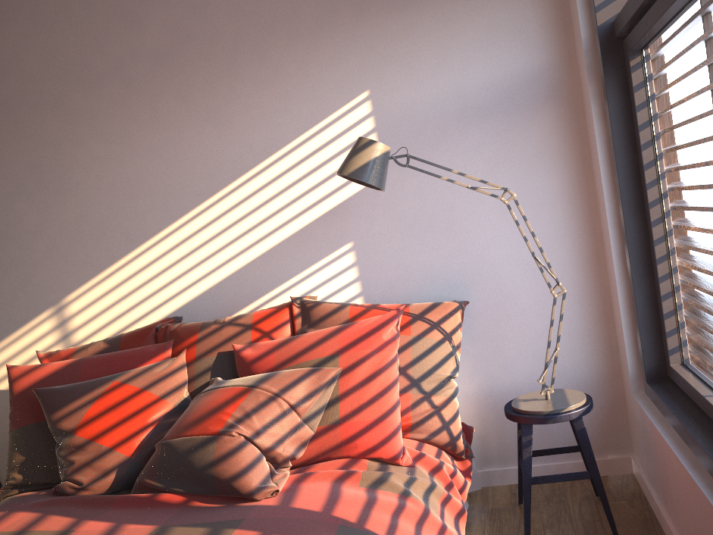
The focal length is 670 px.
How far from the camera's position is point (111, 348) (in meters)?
3.08

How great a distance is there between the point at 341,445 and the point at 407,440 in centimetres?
33

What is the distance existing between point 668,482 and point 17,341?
3120mm

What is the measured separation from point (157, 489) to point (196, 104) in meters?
1.77

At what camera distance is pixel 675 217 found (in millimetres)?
2352

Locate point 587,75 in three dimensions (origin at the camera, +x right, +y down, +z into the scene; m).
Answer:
(0.89, -0.74, 2.65)

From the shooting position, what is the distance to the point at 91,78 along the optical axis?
3.26 metres

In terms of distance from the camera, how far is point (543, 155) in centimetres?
289

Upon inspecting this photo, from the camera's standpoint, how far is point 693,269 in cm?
222

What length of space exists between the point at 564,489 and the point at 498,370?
0.59 metres

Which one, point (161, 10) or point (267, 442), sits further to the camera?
point (161, 10)

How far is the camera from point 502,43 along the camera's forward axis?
2.88m

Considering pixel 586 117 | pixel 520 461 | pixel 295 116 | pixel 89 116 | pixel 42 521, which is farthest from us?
pixel 89 116

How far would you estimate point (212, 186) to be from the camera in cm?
320

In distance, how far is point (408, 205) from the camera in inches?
119

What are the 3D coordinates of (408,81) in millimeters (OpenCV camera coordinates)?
(227, -808, 2974)

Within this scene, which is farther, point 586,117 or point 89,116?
point 89,116

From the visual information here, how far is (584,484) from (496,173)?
141 cm

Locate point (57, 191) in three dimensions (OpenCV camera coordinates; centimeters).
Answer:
(-149, -38, 336)

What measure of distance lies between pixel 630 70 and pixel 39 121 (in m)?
2.70

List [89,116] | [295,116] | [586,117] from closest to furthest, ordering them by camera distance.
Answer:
[586,117]
[295,116]
[89,116]

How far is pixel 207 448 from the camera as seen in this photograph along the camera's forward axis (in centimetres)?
214
